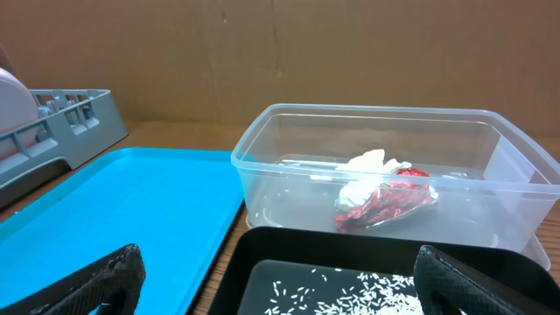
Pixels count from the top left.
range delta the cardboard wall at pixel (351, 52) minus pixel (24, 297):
24.5 cm
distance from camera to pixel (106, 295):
7.6 cm
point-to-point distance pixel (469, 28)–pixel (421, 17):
8.1 cm
